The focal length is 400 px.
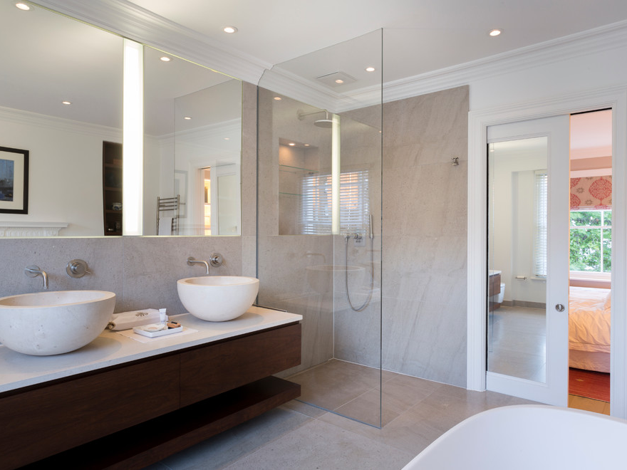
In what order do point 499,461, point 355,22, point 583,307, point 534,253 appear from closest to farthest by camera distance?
point 499,461 → point 355,22 → point 534,253 → point 583,307

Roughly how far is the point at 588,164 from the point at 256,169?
163 inches

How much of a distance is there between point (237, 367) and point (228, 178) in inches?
55.8

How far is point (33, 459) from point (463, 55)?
11.4 feet

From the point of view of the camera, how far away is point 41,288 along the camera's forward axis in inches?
83.8

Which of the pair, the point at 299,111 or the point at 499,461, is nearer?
the point at 499,461

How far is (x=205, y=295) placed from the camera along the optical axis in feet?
7.66

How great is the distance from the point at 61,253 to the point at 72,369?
81 cm

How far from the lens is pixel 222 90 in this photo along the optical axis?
119 inches

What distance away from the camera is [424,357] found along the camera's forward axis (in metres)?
3.52

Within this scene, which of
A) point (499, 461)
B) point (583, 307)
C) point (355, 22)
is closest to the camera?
point (499, 461)

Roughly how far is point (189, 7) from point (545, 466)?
2.91 m

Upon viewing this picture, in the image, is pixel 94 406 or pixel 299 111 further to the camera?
pixel 299 111

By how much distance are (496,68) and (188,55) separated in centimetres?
233

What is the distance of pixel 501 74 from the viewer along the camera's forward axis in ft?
10.2

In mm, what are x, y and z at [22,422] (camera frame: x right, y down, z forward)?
(-1076, 695, 1523)

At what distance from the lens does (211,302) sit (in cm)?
234

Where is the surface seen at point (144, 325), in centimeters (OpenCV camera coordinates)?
(-96, 52, 232)

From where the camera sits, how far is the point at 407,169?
11.9 feet

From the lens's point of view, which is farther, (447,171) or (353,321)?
(447,171)

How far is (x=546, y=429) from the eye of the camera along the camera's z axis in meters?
1.56

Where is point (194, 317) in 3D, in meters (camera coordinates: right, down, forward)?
(-0.78, 0.54, 2.64)

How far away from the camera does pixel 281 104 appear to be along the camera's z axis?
3.07m
